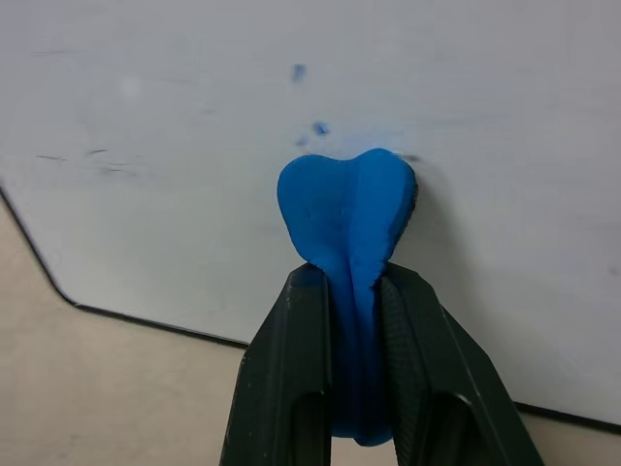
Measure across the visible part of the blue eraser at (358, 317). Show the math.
True size: about 6.3 cm
Edge pixels: (344, 161), (371, 444)
Size in pixels = sqrt((371 - 344)^2 + (444 - 161)^2) = 284 px
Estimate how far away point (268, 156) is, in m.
0.11
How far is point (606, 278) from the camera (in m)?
0.10
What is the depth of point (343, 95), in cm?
9.7
